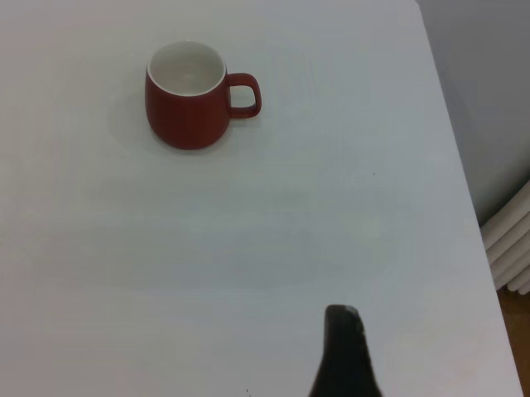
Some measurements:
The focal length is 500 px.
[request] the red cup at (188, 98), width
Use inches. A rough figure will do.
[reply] The red cup at (188, 98): about 4 in.
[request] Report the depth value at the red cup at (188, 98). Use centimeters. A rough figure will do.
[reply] 48 cm or so.
